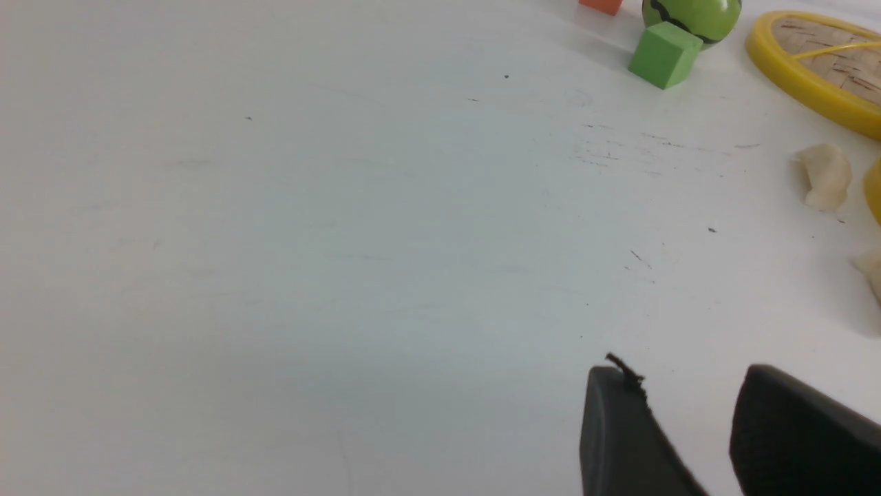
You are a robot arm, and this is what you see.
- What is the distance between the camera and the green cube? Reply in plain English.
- Depth: 45.9 cm.
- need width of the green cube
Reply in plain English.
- 4.5 cm wide.
